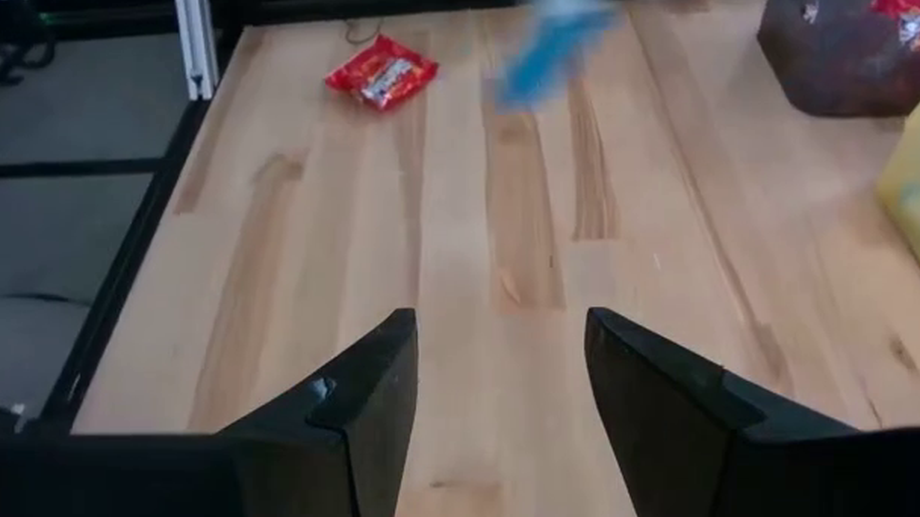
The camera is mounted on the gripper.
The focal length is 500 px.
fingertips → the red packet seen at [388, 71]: 14 inches
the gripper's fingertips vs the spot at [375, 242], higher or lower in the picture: lower
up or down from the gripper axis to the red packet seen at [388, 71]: up
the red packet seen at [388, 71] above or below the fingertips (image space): above
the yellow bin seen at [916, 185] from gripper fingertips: 12 inches
